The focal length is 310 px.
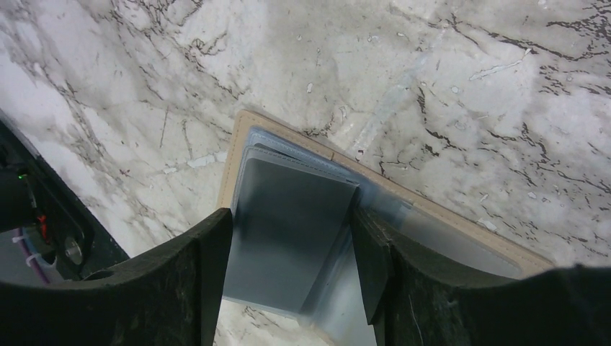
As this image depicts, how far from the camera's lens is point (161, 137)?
0.216 meters

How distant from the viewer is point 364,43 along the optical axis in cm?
13.4

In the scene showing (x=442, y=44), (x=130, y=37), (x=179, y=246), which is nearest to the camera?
(x=179, y=246)

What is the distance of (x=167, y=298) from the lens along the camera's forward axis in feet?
0.250

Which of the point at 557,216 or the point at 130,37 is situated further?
the point at 130,37

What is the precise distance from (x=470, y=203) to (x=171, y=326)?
116 mm

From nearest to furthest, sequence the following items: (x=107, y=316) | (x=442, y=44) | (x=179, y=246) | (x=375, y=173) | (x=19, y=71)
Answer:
1. (x=107, y=316)
2. (x=179, y=246)
3. (x=442, y=44)
4. (x=375, y=173)
5. (x=19, y=71)

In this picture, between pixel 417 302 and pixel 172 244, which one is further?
pixel 172 244

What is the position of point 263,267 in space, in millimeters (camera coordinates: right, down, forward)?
(-23, 47, 159)

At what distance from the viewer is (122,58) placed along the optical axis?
0.217 m

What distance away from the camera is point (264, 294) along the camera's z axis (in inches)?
6.54

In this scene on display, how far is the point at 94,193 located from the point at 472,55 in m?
0.312

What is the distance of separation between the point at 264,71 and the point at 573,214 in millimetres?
146

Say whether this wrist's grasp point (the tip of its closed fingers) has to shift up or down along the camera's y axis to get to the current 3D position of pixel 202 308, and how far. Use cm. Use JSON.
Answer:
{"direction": "down", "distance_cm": 2.5}

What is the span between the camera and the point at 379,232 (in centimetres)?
10.9

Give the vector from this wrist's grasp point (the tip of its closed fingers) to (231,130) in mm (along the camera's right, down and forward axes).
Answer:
(-38, -45, 33)

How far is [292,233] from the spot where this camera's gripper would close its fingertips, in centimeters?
1.0

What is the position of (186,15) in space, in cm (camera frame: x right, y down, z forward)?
(-7.0, -9.2, 17.9)

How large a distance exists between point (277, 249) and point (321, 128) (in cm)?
6.4

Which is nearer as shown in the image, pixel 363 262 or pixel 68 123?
pixel 363 262

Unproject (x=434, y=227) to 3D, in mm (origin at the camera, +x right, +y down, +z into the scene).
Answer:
(56, 23, 136)

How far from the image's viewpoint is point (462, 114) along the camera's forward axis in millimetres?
122

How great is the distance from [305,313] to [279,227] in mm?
58

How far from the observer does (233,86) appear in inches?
6.85

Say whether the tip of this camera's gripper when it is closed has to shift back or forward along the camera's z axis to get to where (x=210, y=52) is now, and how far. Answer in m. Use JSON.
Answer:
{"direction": "forward", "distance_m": 0.027}

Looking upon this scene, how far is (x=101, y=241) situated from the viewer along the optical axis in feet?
0.978

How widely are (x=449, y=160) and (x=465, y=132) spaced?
0.042 feet
